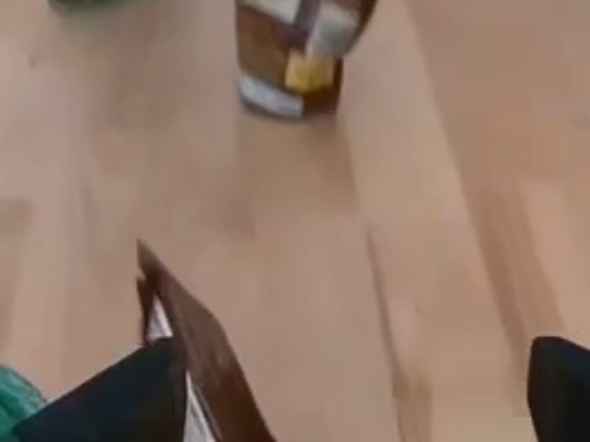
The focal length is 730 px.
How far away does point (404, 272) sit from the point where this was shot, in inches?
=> 11.6
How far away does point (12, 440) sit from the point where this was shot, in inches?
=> 2.8
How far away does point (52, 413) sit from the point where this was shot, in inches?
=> 3.1
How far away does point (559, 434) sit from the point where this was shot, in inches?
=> 3.7
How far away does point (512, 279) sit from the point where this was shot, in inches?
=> 11.6
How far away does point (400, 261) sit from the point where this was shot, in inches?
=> 11.7
